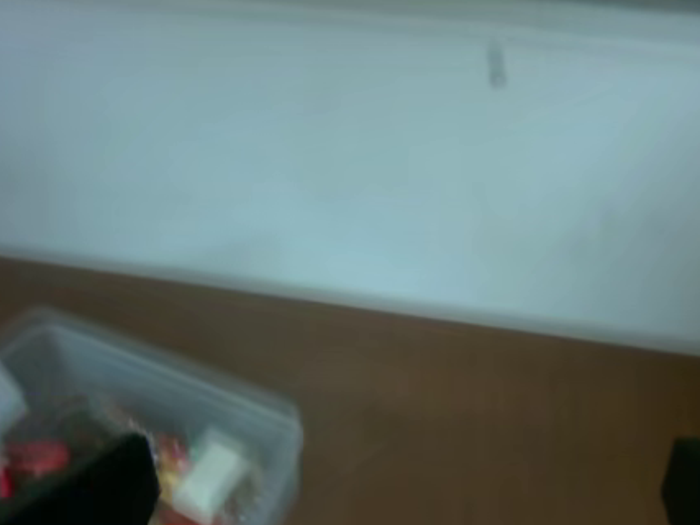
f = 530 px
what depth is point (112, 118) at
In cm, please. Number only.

64.0

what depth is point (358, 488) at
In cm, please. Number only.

53.1

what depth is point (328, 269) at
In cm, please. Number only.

71.2

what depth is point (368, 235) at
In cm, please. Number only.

66.2

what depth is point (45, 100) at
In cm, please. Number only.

64.5

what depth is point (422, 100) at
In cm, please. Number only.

53.8

